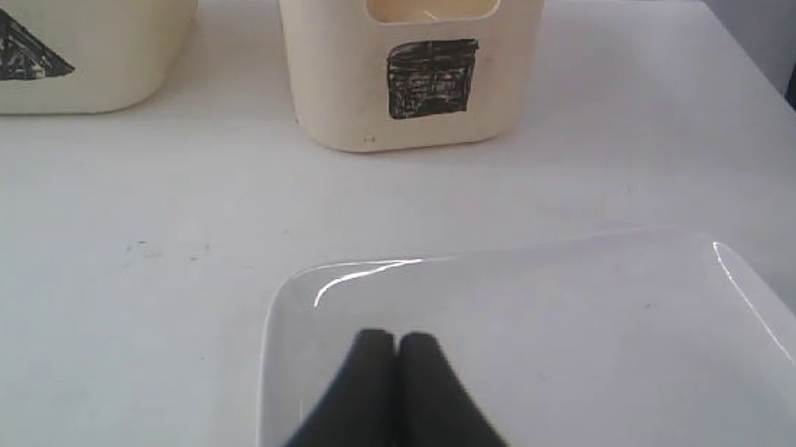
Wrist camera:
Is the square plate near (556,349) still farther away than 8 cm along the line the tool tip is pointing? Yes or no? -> Yes
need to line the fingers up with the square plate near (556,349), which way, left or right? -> Hmm, right.
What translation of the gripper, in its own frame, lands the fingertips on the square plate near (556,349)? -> The gripper should go 8.0 cm to the right, 11.7 cm down and 19.1 cm forward.
